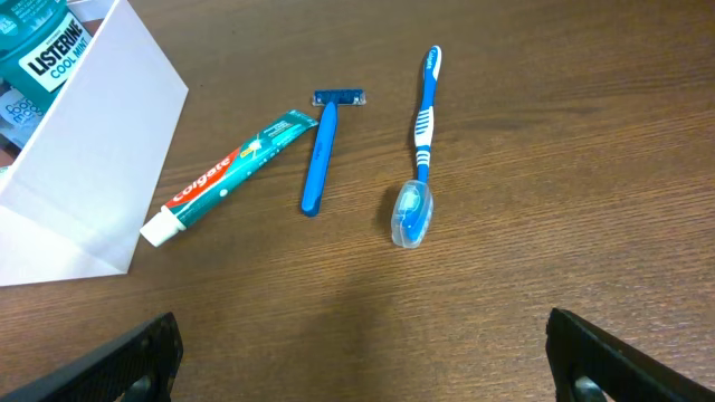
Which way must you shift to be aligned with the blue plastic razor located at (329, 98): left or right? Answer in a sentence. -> The blue plastic razor located at (329, 98) lies to the gripper's left.
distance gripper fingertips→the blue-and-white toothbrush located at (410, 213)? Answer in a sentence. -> Right now, the blue-and-white toothbrush located at (410, 213) is 11.9 cm from the gripper tips.
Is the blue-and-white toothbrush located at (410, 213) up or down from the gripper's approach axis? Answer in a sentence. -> In gripper coordinates, the vertical direction toward the blue-and-white toothbrush located at (410, 213) is down.
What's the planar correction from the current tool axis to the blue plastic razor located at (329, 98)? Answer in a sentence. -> The in-plane displacement from the gripper axis to the blue plastic razor located at (329, 98) amounts to 2.2 cm left and 2.3 cm up.
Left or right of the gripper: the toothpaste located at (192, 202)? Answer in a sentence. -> The toothpaste located at (192, 202) is positioned to the gripper's left.
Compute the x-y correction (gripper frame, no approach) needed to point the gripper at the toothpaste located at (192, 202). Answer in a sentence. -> To line the gripper up with the toothpaste located at (192, 202) in its own frame, it should move 11.0 cm left and 3.2 cm down.
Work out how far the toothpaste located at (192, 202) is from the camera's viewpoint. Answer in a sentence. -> The camera is separated from the toothpaste located at (192, 202) by 24.3 cm.
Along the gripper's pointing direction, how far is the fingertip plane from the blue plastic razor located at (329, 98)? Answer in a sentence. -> The fingertips would draw even with the blue plastic razor located at (329, 98) after a forward move of 23.0 cm.
